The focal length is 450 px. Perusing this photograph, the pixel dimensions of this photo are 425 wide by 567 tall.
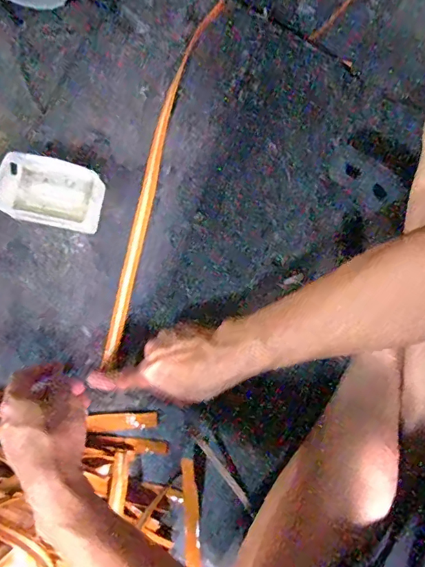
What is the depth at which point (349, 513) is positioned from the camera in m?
0.379

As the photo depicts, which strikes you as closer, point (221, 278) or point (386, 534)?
point (386, 534)

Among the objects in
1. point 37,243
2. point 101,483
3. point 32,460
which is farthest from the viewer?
point 37,243

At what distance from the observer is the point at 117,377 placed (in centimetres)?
50.1

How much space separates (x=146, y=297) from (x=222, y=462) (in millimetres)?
200

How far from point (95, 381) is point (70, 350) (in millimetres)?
46

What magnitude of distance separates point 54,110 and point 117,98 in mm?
76

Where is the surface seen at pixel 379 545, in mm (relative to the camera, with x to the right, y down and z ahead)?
(134, 211, 357)

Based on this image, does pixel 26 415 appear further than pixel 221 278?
No

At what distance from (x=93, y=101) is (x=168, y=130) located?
9.6cm

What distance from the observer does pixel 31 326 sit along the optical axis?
51.0cm

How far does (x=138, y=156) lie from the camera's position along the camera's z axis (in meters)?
0.537

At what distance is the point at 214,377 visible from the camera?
42.0 centimetres

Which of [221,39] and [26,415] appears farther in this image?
[221,39]

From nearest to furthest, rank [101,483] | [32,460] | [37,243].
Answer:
[32,460]
[101,483]
[37,243]

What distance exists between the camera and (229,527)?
1.596 ft

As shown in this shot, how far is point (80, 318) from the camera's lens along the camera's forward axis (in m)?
0.519

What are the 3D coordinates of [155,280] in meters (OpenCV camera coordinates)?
(-0.065, -0.004, 0.522)

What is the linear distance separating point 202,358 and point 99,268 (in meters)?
0.184

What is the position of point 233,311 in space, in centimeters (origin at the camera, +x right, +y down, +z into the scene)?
(2.4, 3.3, 51.6)

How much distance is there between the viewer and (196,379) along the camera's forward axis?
0.426 metres

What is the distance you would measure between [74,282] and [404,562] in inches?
16.40

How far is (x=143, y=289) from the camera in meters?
0.519
